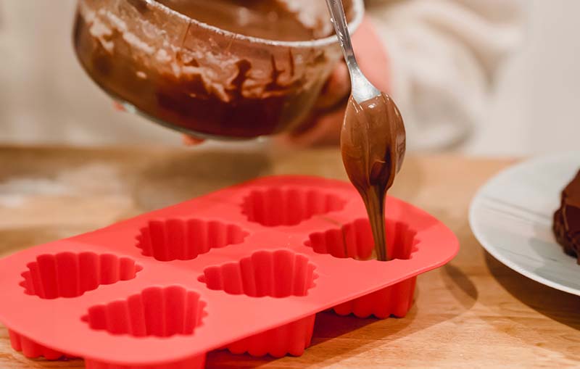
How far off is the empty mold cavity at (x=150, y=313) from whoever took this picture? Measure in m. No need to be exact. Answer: 0.57
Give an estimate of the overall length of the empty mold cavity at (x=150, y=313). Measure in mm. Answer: 68
